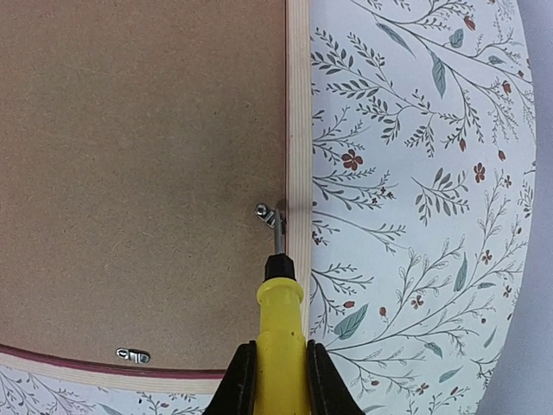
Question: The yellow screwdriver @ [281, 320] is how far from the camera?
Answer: About 0.096 meters from the camera.

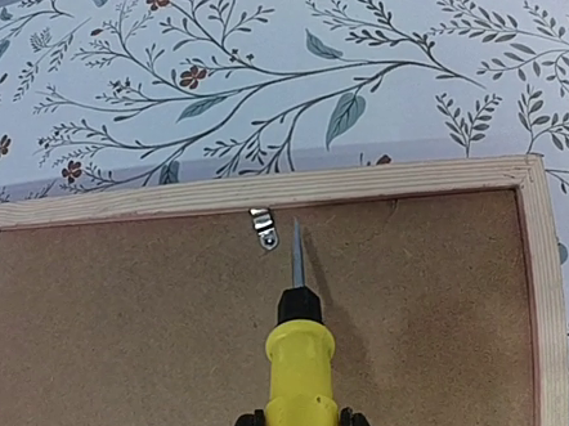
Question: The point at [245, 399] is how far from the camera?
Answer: About 0.175 meters from the camera.

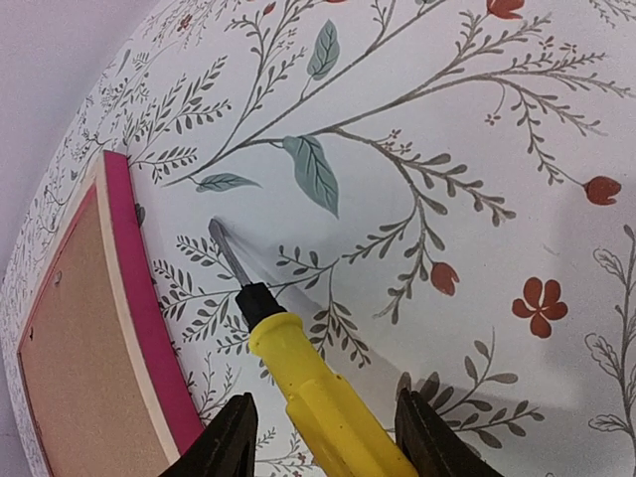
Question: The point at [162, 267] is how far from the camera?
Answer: About 0.169 meters from the camera.

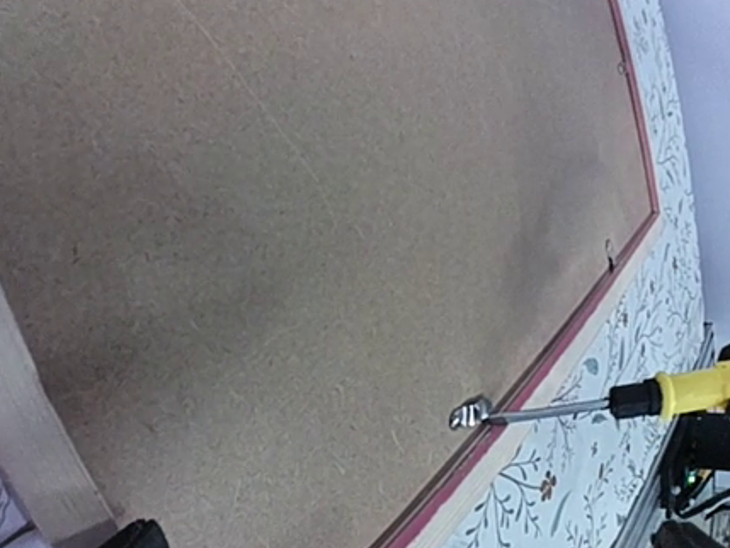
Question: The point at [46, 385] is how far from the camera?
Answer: About 0.097 meters from the camera.

